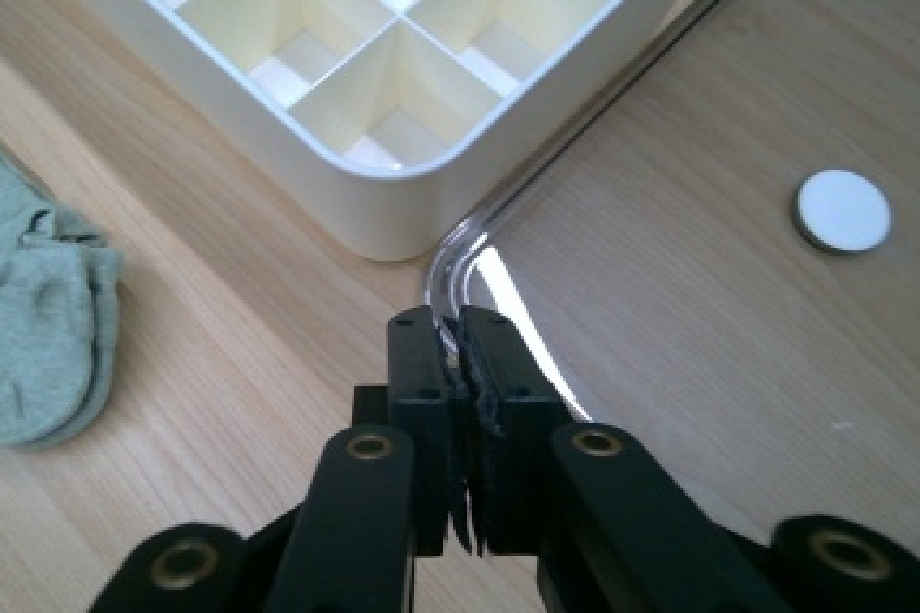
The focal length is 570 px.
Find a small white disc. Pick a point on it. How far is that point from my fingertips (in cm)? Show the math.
Where the fingertips would meet: at (442, 356), depth ≈ 11.2 cm
Small white disc: at (845, 212), depth ≈ 22.0 cm
Ahead = object depth − fingertip depth = 22.0 − 11.2 = 10.8 cm
Right of the fingertips ≈ 16.7 cm
Down from the fingertips ≈ -4.8 cm
Straight-line distance = √(ahead² + right² + down²) = √(10.8² + 16.7² + (-4.8)²) = 20.5 cm
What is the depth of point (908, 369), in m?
0.207
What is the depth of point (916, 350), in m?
0.209
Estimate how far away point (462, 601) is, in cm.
18.4
